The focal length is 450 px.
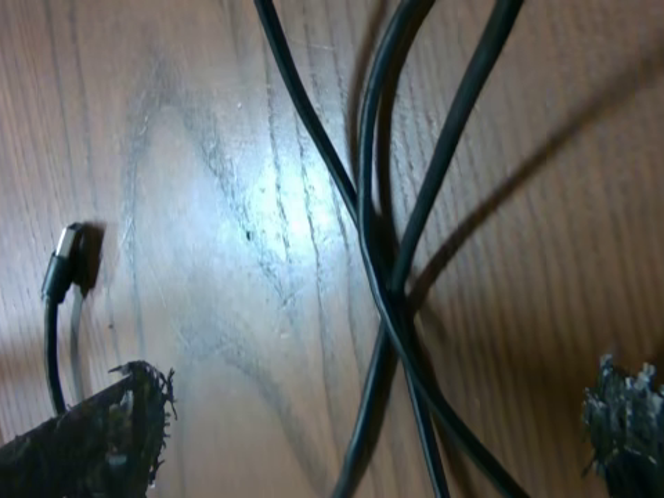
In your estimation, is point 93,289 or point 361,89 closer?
point 361,89

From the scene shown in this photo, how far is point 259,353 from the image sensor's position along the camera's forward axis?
0.550ft

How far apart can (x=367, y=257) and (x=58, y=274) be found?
0.136 metres

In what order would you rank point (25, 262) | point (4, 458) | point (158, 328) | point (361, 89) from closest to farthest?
point (4, 458), point (361, 89), point (158, 328), point (25, 262)

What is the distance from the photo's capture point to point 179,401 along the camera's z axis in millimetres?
187

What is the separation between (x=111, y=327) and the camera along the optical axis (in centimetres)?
19.9

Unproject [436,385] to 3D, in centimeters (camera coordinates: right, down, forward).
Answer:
(3.3, 4.3, 14.1)

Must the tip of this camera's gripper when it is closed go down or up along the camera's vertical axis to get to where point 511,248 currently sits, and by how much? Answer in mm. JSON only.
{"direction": "up", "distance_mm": 35}

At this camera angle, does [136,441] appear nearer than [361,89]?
Yes

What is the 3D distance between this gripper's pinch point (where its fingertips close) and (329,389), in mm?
64

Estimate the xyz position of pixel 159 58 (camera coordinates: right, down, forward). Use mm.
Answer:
(-65, -72, 173)

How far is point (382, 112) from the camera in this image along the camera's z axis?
139mm

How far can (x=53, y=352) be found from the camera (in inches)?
8.32

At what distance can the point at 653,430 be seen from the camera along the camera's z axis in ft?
0.236

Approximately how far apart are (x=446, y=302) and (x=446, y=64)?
71mm

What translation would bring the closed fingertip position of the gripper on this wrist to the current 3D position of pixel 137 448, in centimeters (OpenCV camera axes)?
(-4.4, 0.4, -0.5)

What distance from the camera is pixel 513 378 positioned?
0.131 m

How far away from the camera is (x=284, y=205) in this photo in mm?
157

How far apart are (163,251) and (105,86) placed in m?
0.071

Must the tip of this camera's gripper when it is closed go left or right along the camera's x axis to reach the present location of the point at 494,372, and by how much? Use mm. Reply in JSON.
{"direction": "right", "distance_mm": 42}

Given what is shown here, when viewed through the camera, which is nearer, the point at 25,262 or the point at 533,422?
the point at 533,422

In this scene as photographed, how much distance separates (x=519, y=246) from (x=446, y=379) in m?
0.047

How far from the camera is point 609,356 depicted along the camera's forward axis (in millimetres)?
119

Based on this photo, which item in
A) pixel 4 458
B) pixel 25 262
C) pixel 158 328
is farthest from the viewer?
pixel 25 262

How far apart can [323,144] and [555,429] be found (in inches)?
4.42

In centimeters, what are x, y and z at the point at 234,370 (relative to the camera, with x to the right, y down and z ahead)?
(-3.7, 4.6, 17.3)

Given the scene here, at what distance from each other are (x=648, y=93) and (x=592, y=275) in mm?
50
